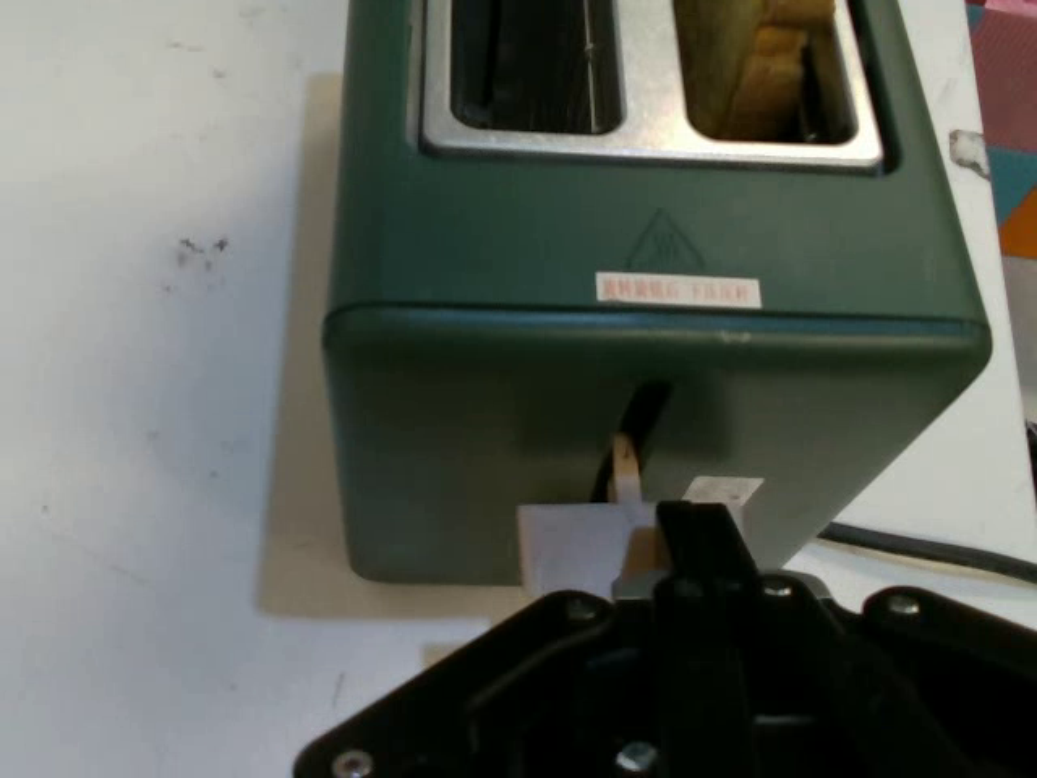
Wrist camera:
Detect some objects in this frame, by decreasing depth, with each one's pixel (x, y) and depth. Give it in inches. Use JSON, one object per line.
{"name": "black power cord", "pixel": [934, 551], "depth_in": 13.0}
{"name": "bread slice", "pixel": [742, 68], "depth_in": 8.6}
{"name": "green toaster", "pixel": [541, 258], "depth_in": 7.1}

